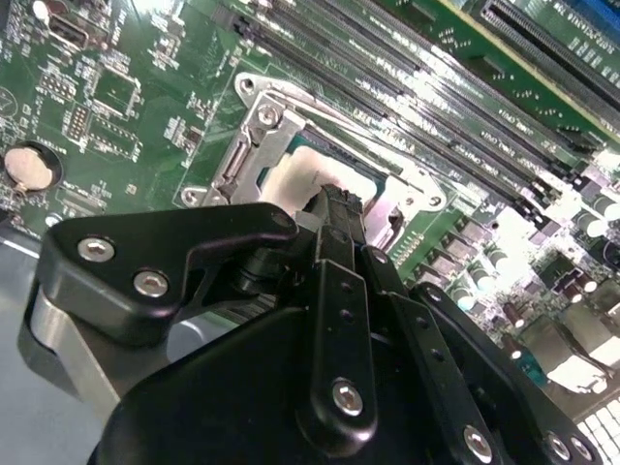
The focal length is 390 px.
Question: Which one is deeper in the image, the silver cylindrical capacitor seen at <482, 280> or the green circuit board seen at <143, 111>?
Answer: The silver cylindrical capacitor

